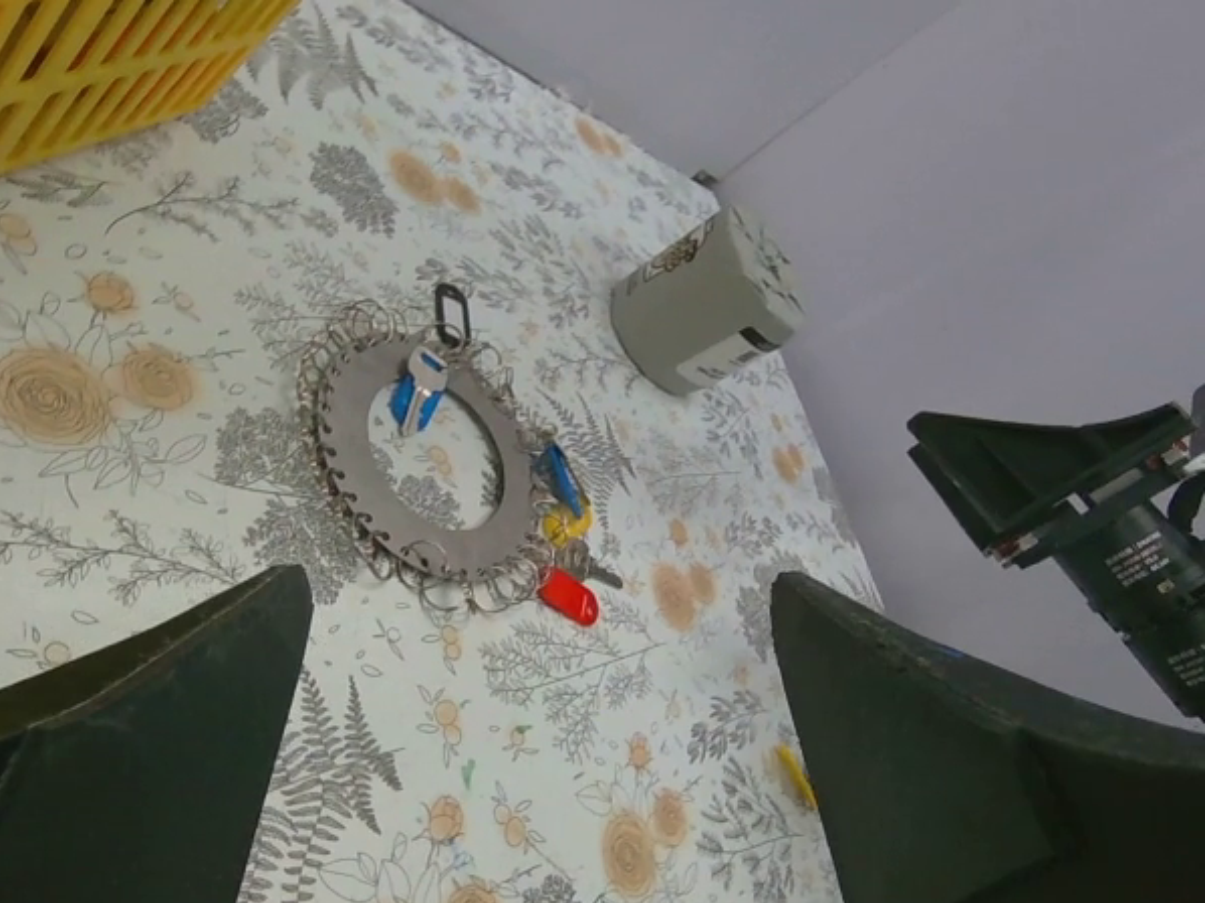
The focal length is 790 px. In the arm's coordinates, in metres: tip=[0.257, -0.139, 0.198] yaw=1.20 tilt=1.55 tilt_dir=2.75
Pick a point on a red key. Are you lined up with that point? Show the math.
Red key: pixel (565, 593)
Where the gripper would land if lowered straight down: (140, 792)
Error right in the picture ≈ 0.182 m
Error up in the picture ≈ 0.146 m
Picture right, in the arm's axes = (cos(yaw), sin(yaw)) = (cos(1.20), sin(1.20)) = (0.362, 0.932)
Picture up, in the arm's axes = (-sin(yaw), cos(yaw)) = (-0.932, 0.362)
Move = error right * picture right + error up * picture up = 0.182 * (0.362, 0.932) + 0.146 * (-0.932, 0.362) = (-0.070, 0.222) m
Goal = tip + move = (0.257, -0.139) + (-0.070, 0.222) = (0.187, 0.083) m
Distance to move = sqrt((-0.070)^2 + 0.222^2) = 0.233 m
Lined up (within 0.02 m)? 0.233 >= 0.02, so no
